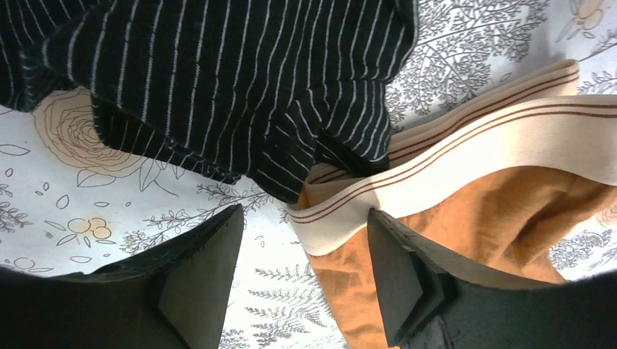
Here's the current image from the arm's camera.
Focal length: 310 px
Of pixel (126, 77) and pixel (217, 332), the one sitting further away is pixel (217, 332).
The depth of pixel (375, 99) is 11.0 cm.
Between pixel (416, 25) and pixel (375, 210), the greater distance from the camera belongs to pixel (375, 210).
